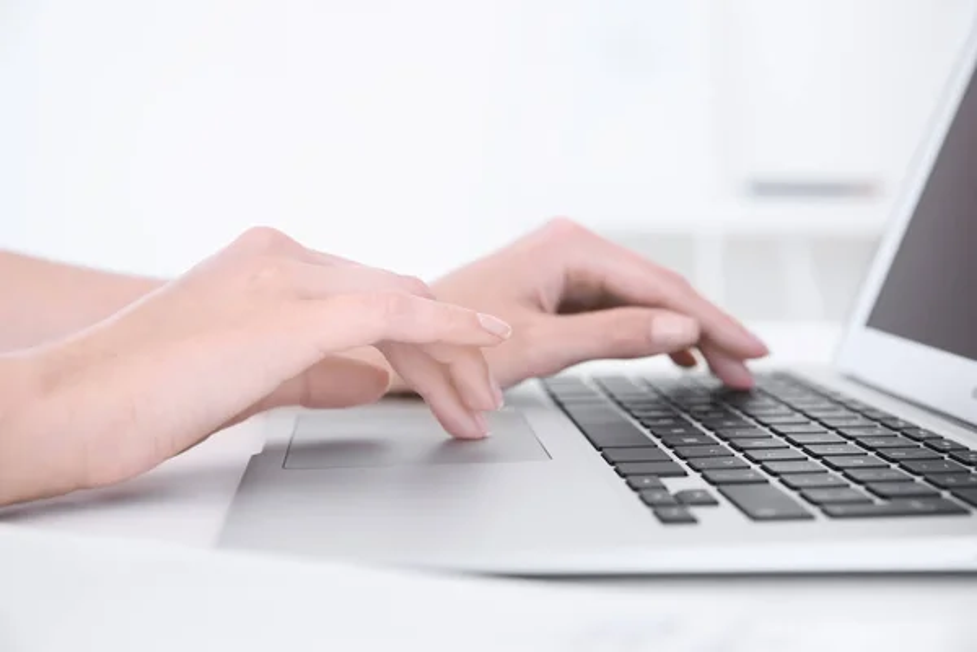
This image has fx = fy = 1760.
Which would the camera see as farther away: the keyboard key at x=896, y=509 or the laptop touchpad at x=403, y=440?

The laptop touchpad is more distant.

